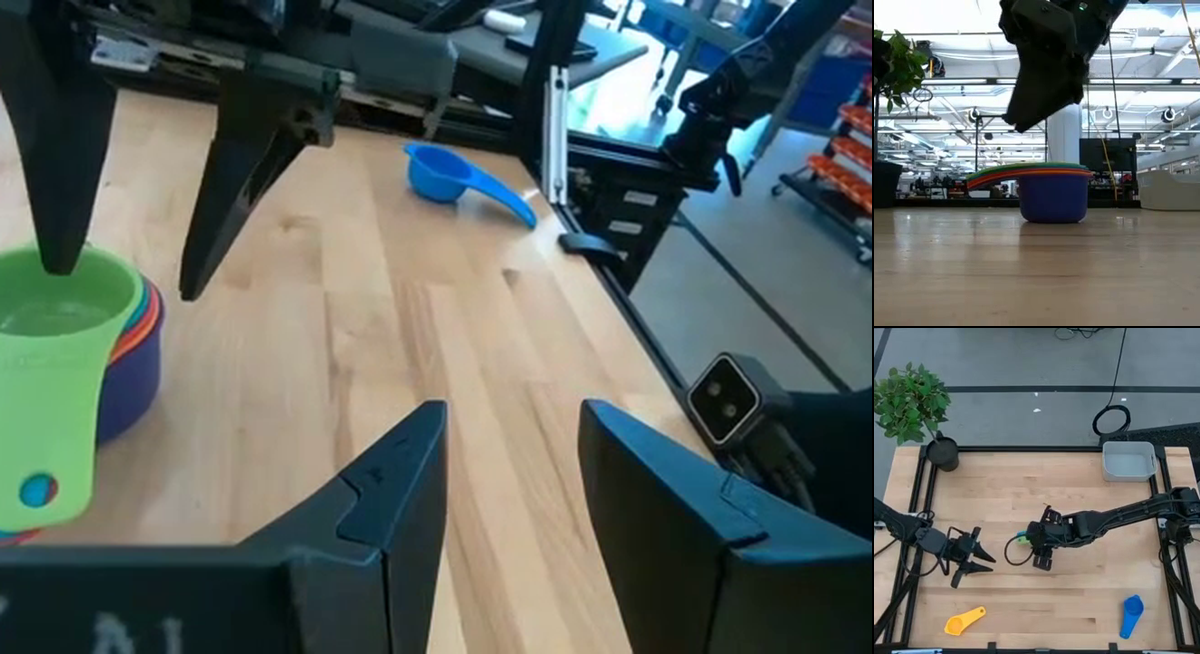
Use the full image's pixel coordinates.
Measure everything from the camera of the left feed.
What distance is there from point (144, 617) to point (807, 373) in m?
2.574

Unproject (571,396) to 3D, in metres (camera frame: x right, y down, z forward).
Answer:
(0.086, 0.045, 0.371)

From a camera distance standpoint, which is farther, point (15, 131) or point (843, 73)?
point (843, 73)

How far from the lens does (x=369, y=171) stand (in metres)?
0.561

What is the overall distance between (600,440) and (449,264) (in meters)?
0.380

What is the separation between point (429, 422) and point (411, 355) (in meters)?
0.273

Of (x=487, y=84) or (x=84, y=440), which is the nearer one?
(x=84, y=440)

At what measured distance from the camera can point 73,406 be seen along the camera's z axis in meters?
0.209

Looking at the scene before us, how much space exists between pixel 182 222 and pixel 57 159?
23.8 centimetres

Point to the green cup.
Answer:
(44, 337)

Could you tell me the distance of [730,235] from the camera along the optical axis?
3.064 metres

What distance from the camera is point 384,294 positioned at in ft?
1.343

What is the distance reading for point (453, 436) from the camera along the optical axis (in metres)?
0.321

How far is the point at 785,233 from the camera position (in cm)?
328.8

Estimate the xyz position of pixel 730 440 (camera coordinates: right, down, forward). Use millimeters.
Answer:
(181, 70, 351)

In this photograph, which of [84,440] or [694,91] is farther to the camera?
[694,91]

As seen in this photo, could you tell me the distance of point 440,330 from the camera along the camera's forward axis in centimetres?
39.5

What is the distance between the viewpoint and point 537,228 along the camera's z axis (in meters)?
0.554
